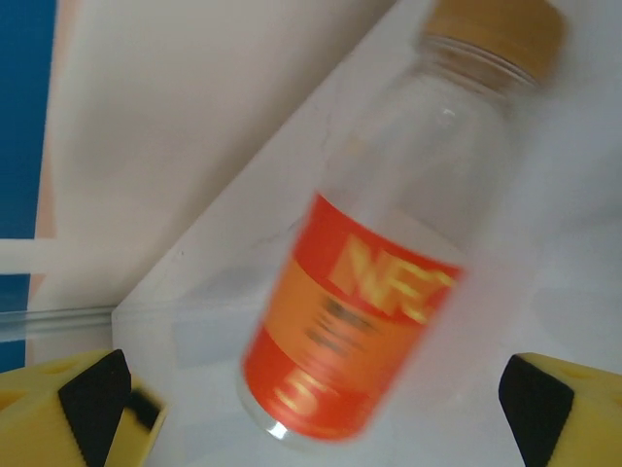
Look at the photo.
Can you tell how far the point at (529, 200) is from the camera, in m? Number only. 0.127
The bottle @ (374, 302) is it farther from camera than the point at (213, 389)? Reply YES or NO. NO
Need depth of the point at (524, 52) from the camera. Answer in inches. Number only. 4.7
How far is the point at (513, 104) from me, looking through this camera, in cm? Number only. 13.1
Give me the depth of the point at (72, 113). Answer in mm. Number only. 212
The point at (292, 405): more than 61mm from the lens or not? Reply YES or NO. YES
